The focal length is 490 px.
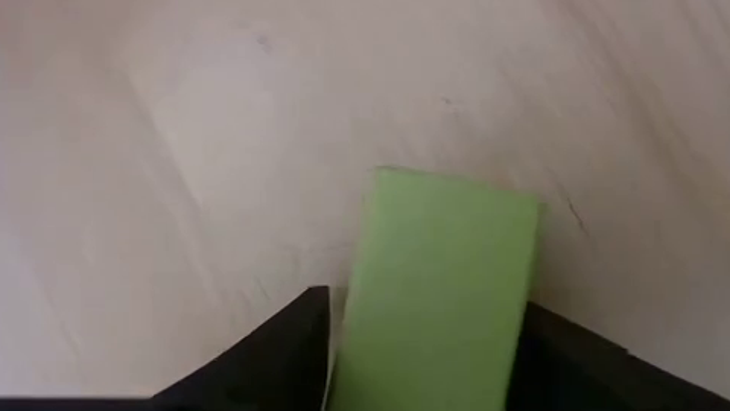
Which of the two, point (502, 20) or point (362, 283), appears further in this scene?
point (502, 20)

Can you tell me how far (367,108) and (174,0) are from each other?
0.187 ft

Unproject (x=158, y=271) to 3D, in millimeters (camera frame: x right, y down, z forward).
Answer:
(-50, 16, 117)

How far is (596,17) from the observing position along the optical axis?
0.11 metres

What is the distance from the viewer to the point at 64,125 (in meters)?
0.12

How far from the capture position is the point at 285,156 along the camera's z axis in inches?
4.54

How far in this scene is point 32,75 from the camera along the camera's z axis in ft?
0.41

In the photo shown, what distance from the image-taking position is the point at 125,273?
0.12 meters

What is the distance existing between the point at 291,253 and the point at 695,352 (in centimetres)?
8.8

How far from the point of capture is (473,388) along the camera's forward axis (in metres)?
0.08

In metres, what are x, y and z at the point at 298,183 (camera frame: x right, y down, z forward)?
(-0.015, -0.005, 0.114)

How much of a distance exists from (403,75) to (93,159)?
3.12 inches

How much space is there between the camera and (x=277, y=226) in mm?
114

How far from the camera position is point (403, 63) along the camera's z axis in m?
0.11

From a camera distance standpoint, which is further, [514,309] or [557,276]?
[557,276]

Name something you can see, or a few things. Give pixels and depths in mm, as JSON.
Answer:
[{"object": "light-green block", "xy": [432, 326], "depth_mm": 78}]

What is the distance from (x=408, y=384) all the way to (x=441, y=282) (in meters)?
0.02

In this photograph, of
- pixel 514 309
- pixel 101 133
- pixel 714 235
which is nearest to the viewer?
pixel 514 309
